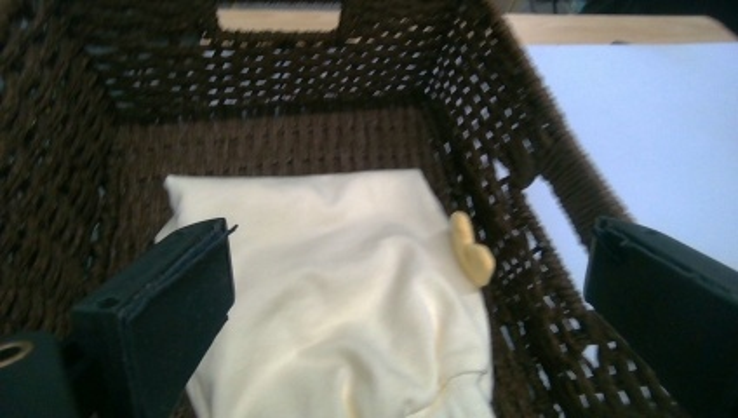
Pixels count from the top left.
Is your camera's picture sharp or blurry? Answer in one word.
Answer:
Blurry
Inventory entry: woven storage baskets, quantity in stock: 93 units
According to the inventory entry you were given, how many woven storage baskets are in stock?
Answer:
The entry lists 93 units in stock.
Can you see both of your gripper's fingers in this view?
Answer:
Yes, one finger shows on the left and the other on the right.
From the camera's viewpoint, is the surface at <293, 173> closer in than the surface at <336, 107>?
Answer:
Yes.
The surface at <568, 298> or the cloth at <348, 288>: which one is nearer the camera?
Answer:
surface at <568, 298>
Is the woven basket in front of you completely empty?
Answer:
No, it isn't.
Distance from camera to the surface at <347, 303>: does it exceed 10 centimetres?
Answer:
Yes.
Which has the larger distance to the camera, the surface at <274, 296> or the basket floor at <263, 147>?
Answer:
basket floor at <263, 147>
